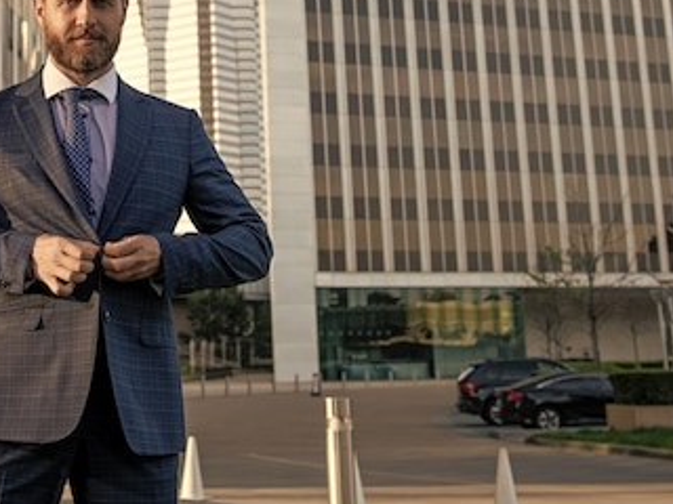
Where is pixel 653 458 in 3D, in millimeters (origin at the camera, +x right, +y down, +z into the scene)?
(4662, 3065, 15027)

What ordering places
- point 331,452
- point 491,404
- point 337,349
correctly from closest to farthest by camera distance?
point 331,452 → point 491,404 → point 337,349

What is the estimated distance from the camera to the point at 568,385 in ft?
72.4

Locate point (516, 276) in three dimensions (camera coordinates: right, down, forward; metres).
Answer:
(10.25, 1.37, 57.17)

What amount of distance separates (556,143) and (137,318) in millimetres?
59063

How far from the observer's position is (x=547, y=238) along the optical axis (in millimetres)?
58087

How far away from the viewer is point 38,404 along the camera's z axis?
72.8 inches

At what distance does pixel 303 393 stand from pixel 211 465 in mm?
30403

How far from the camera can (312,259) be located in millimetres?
53710

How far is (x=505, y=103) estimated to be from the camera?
58.8 m

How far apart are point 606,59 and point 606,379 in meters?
42.6

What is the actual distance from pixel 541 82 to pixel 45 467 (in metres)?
60.2

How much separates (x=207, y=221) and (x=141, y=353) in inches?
16.0

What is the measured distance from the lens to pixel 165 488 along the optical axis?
6.55ft

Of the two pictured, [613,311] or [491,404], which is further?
[613,311]

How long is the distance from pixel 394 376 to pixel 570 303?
10.6 m

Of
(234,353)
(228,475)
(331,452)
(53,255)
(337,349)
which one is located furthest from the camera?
(234,353)

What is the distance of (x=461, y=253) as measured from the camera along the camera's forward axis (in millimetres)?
56583

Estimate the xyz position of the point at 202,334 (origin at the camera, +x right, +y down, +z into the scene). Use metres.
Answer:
(-10.12, 6.30, 73.20)

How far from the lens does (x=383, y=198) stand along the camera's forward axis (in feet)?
183

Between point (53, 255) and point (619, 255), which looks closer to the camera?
point (53, 255)

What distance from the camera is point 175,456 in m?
2.05

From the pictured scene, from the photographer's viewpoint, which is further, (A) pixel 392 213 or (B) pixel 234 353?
(B) pixel 234 353
